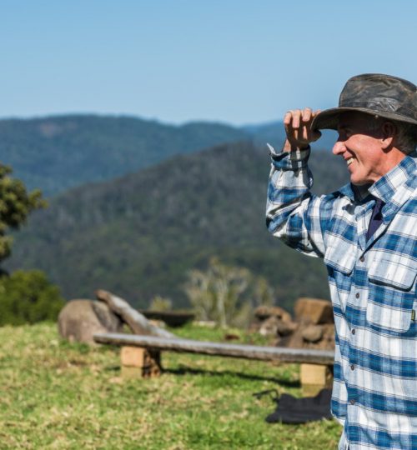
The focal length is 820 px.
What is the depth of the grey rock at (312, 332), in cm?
1138.3
